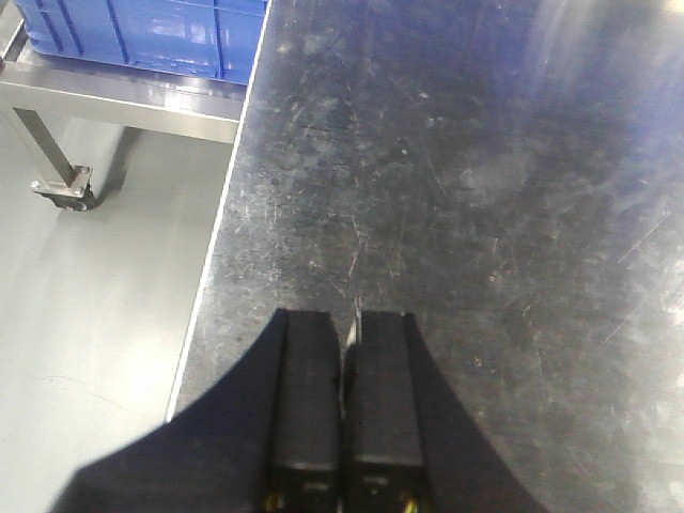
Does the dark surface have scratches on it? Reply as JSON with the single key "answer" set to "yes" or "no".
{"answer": "yes"}
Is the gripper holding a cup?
No, it isn't.
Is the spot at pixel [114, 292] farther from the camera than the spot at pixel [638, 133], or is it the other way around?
The spot at pixel [114, 292].
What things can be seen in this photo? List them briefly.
Scratched dark tabletop, black gripper fingers, blue plastic crate, metal frame, grey floor
